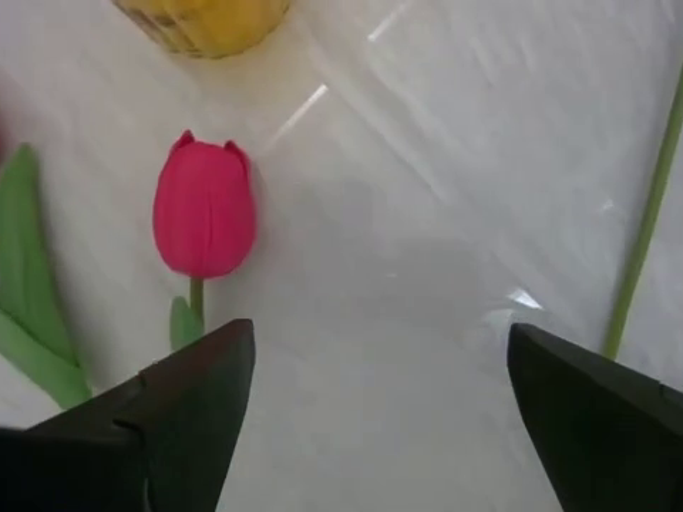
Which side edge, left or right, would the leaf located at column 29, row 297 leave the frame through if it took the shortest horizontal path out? Left
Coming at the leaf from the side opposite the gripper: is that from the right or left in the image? Left
